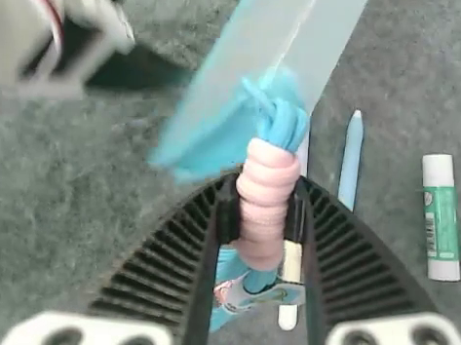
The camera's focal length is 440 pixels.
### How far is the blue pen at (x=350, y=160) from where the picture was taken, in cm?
29.6 centimeters

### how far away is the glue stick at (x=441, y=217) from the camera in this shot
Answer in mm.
288 millimeters

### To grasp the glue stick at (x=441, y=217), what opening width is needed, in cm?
2.0 centimeters

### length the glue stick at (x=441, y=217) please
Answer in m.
0.081 meters

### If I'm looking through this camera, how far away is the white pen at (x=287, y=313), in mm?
265 millimeters

